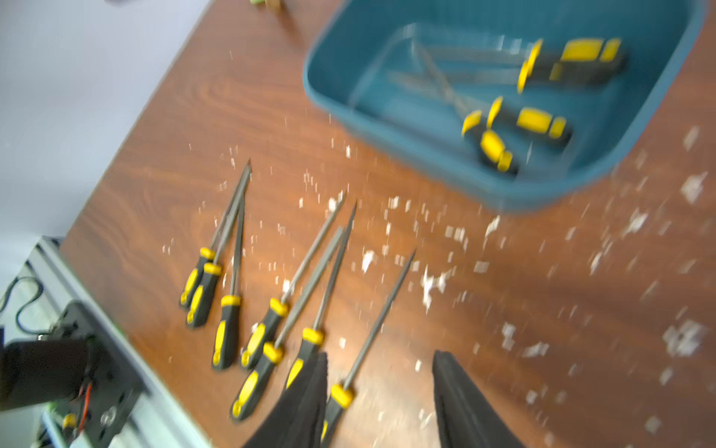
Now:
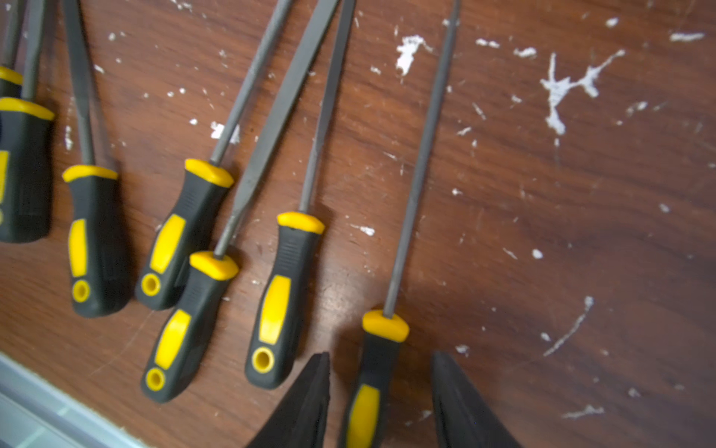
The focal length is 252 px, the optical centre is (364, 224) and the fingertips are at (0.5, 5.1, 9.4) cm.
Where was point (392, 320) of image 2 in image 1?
[345, 391]
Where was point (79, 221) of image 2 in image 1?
[223, 321]
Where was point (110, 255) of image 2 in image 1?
[231, 340]
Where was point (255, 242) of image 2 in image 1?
[292, 341]
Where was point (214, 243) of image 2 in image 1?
[275, 339]
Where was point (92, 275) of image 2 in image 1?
[222, 349]
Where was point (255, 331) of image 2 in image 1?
[284, 386]
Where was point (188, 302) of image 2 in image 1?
[259, 367]
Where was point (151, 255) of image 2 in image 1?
[248, 342]
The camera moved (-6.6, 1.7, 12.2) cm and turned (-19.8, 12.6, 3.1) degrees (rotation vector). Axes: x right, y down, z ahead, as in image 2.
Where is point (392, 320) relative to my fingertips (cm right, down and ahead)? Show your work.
Match in image 1: (345, 391)
Lens distortion: small
With the camera's turn undone = (345, 391) rotated by (19.8, -12.6, -3.1) degrees = (300, 291)
Disparity in x = 300 - 392 = -92 px
Pixels from centre = 300 - 364 = -64 px
Depth = (focal length × move right - pixels from centre × move ahead) / disparity = (252 × (-6.6) - (-64) × 12.2) / (-92) = (-1663.2 - (-780.8)) / (-92) = -882.4 / (-92) = 9.6 cm
Right of the camera ≈ 1.0 cm
Down from the camera ≈ 3.4 cm
Offset = (right, down, depth) - fingertips = (1.0, 3.4, 9.6) - (0.5, 5.1, 9.4) = (0.5, -1.7, 0.2) cm
Between the fingers? maybe
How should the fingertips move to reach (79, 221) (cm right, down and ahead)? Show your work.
Match in image 1: (223, 321)
Lens distortion: small
With the camera's turn undone = (223, 321) rotated by (19.8, -12.6, -3.1) degrees = (158, 246)
Disparity in x = 158 - 79 = 79 px
Pixels from centre = 158 - 364 = -206 px
Depth = (focal length × move right - pixels from centre × move ahead) / disparity = (252 × (-6.6) - (-206) × 12.2) / 79 = (-1663.2 - (-2513.2)) / 79 = 850 / 79 = 10.8 cm
Right of the camera = (x - centre x) × depth / focal length = (79 - 364) × 10.8 / 252 = -12.2 cm
Down from the camera = (y - centre y) × depth / focal length = (221 - 224) × 10.8 / 252 = -0.1 cm
Offset = (right, down, depth) - fingertips = (-12.2, -0.1, 10.8) - (0.5, 5.1, 9.4) = (-12.7, -5.2, 1.4) cm
Between the fingers? no
